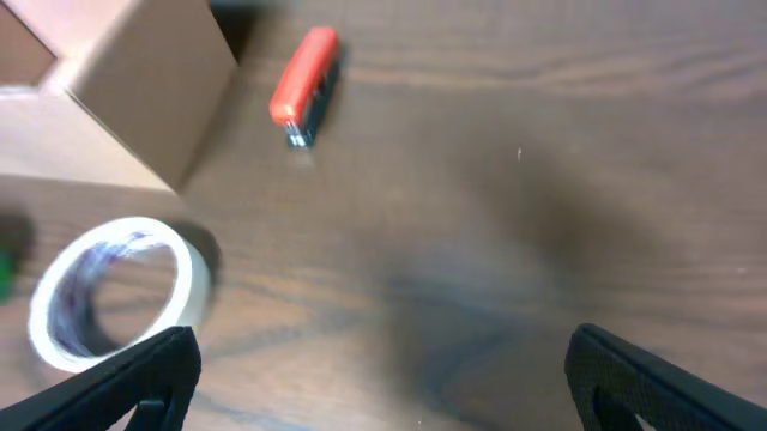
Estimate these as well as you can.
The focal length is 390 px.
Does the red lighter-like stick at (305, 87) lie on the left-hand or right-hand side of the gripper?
Left.

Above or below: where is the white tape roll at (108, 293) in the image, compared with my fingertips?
Above.

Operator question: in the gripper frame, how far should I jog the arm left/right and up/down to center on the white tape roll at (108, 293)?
6.8 inches to the left, then 3.0 inches down.

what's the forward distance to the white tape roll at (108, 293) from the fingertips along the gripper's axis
5.1 inches.

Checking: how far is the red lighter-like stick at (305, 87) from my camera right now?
10.5 inches.

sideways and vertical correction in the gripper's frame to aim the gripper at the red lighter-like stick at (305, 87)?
2.1 inches to the left, then 1.5 inches up.

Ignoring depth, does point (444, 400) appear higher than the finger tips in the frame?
No.

